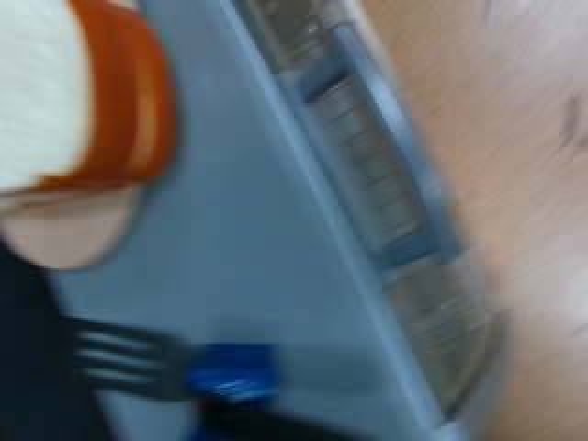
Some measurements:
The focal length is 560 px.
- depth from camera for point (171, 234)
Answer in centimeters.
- 32.7 cm.
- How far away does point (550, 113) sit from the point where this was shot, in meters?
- 0.486 m.
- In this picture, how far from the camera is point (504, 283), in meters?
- 0.510 m.
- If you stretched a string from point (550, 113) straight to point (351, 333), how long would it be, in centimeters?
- 30.4 cm.
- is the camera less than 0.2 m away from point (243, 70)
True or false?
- False.
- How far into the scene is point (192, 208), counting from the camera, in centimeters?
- 32.1 cm.
